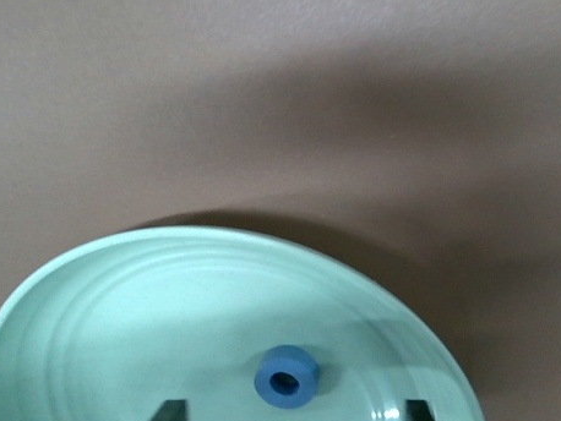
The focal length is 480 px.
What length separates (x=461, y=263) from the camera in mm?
162

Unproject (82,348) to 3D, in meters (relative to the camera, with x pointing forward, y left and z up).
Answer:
(0.198, 0.080, -0.057)

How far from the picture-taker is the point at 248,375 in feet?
0.622

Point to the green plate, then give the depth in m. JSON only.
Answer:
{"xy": [90, 321], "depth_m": 0.191}

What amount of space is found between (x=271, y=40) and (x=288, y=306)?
90 mm

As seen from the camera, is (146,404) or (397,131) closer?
(397,131)

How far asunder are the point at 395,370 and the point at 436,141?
0.085 meters

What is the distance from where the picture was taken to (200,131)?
165mm

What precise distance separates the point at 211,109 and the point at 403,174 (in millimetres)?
67

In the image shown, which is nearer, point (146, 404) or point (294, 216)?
point (294, 216)

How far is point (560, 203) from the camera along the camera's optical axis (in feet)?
0.487

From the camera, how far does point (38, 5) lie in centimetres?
16.2

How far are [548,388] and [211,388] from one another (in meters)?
0.135

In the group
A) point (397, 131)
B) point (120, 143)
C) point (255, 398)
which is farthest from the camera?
point (255, 398)

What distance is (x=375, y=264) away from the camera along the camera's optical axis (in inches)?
6.63

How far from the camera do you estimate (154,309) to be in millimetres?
185

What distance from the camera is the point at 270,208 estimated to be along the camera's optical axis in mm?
169

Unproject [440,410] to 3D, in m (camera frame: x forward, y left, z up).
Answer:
(0.168, -0.059, -0.075)
